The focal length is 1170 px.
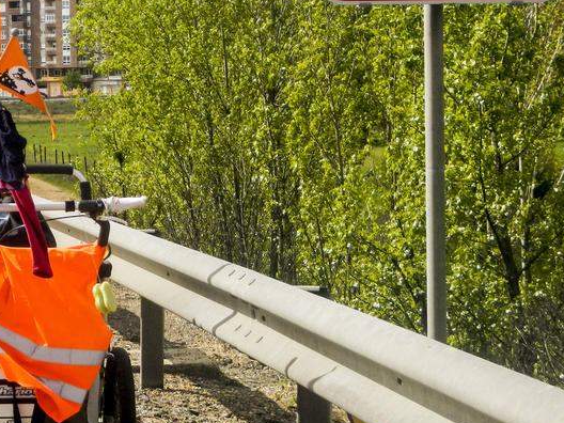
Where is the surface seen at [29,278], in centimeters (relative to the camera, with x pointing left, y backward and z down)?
(93, -427, 25)

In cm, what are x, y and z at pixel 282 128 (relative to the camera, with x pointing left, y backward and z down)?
(0, -1095, -77)

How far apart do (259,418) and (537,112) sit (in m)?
3.45

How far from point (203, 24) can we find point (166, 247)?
6084mm

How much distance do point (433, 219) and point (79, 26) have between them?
37.9 feet

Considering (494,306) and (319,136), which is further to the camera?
(319,136)

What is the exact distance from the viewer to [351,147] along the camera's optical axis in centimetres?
1000

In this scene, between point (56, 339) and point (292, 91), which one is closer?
point (56, 339)

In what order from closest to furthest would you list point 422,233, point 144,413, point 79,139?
point 144,413, point 422,233, point 79,139

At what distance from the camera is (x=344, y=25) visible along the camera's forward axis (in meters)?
10.0

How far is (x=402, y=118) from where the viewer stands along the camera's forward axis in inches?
335

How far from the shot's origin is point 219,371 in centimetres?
718

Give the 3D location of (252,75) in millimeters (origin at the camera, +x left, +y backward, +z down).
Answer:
(289, -11549, -1345)

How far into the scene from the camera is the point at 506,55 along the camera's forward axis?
820cm

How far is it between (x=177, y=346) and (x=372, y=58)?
285 cm

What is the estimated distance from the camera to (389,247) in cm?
823

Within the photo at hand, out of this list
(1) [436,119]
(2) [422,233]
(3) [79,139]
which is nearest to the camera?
(1) [436,119]

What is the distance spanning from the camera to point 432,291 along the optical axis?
395 cm

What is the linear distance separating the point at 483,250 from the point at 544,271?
0.43 metres

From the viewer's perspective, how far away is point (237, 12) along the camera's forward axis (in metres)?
12.0

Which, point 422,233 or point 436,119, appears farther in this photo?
point 422,233

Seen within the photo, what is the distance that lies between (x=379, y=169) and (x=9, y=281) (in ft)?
17.4

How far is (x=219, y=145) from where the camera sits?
1211 centimetres
